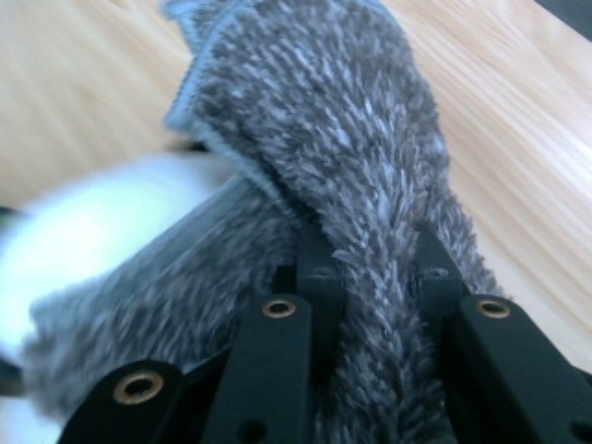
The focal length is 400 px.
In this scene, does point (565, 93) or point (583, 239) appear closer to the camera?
point (583, 239)

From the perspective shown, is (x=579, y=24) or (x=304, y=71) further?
(x=579, y=24)

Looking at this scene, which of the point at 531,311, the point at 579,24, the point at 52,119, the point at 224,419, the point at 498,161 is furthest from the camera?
the point at 579,24

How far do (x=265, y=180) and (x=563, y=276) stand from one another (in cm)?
17.1

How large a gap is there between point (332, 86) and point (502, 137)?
164 mm

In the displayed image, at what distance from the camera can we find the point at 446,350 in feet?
0.241

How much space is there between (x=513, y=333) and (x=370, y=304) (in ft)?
0.084

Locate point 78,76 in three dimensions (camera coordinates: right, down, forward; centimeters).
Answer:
(-13.3, -9.0, 25.7)

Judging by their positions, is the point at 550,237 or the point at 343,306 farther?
the point at 550,237

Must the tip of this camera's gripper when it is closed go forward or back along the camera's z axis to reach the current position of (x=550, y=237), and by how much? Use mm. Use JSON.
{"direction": "forward", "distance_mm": 85}

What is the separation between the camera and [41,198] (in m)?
0.234

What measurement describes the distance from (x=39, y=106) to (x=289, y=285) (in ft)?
0.793

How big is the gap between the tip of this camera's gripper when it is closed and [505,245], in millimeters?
125

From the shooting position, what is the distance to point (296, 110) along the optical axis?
93 mm

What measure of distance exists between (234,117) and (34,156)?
0.199 metres

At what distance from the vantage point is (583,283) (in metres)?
0.188

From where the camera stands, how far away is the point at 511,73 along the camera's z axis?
22.7cm

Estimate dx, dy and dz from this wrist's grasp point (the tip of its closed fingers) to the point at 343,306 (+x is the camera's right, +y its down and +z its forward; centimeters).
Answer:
(-0.8, 1.0, -3.1)

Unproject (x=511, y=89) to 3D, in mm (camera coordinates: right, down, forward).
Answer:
(126, -77, 224)

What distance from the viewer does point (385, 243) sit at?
0.082 meters

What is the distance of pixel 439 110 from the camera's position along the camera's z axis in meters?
0.225

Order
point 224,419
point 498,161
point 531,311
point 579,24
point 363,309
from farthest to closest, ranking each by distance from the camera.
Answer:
point 579,24
point 498,161
point 531,311
point 363,309
point 224,419

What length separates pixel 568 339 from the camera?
0.181 m

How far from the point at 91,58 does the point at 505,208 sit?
263 mm

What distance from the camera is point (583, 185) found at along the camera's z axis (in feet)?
0.663

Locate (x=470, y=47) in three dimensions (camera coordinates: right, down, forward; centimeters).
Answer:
(10.6, -10.6, 23.5)

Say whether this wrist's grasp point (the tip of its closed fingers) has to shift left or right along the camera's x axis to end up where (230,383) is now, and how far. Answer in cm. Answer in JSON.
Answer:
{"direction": "left", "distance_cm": 2.7}
